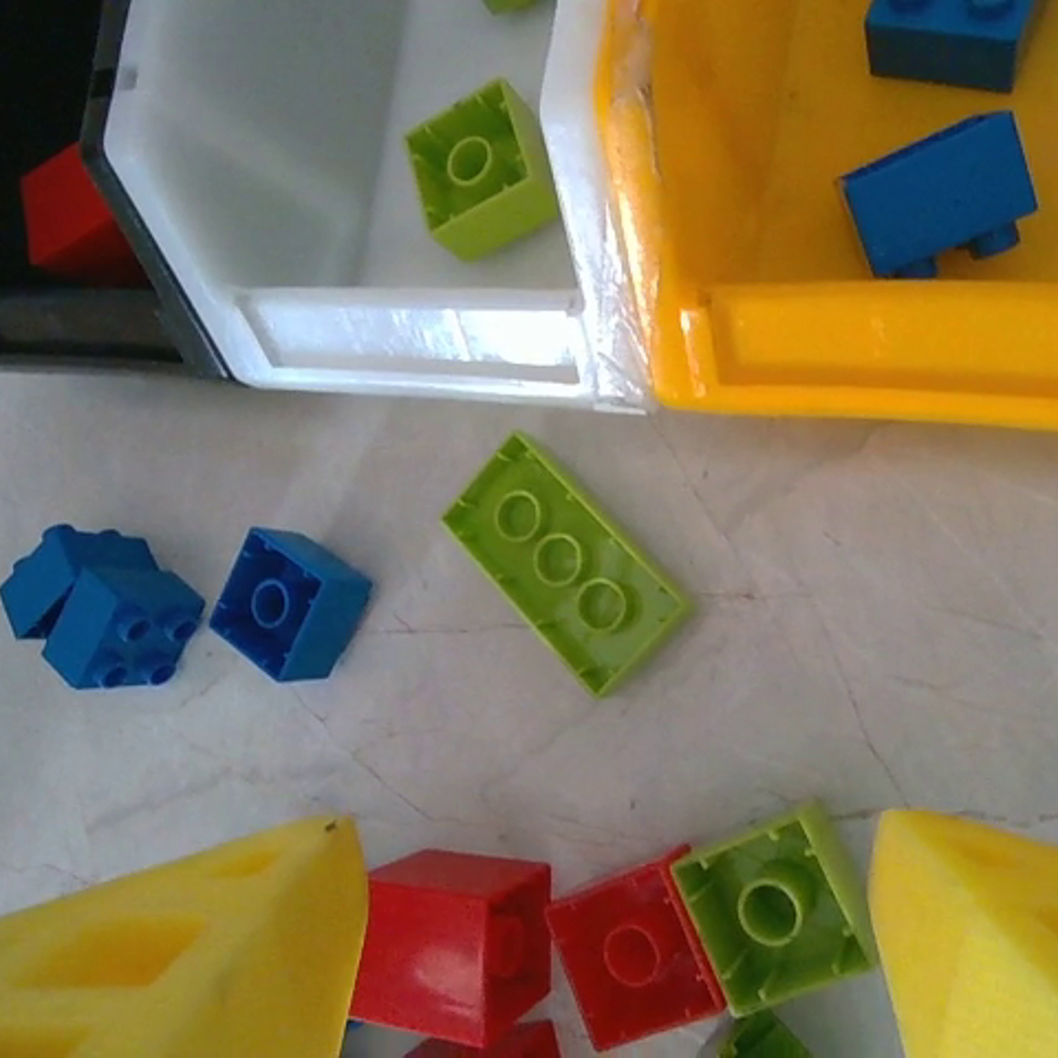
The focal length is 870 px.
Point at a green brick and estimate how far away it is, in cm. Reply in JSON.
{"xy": [583, 585], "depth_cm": 20.8}
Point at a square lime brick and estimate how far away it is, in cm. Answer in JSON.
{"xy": [481, 164], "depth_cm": 22.6}
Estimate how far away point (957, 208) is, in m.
0.163
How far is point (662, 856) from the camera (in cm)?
19.6
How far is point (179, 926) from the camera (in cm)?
7.0
